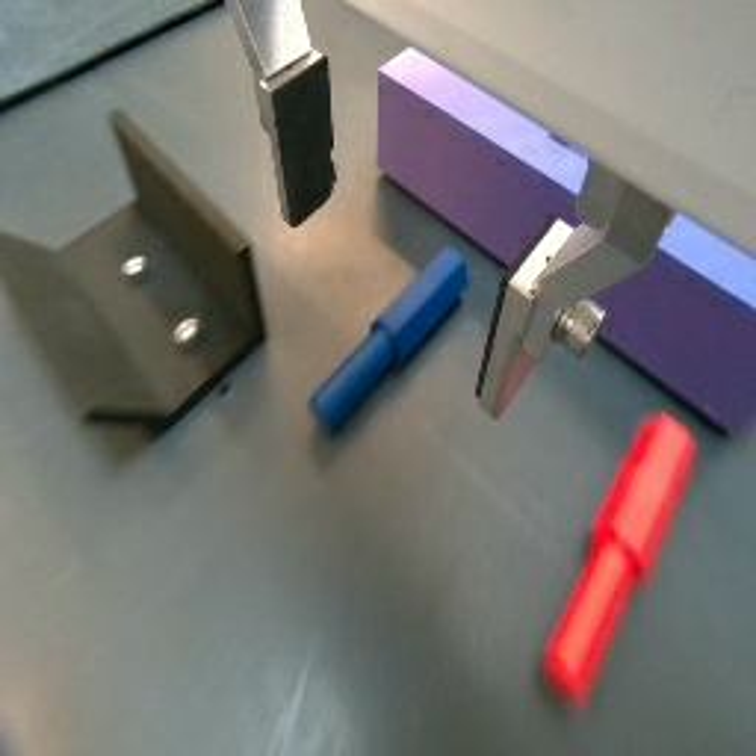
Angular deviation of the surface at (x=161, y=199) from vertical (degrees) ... 3
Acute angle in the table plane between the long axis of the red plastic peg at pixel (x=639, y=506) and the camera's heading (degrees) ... 44
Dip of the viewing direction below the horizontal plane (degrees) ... 54
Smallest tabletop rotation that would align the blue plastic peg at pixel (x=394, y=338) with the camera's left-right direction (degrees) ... 45
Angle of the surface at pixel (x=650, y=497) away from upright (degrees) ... 89
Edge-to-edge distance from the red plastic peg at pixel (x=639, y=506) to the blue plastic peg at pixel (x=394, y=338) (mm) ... 94
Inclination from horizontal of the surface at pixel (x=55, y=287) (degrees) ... 52
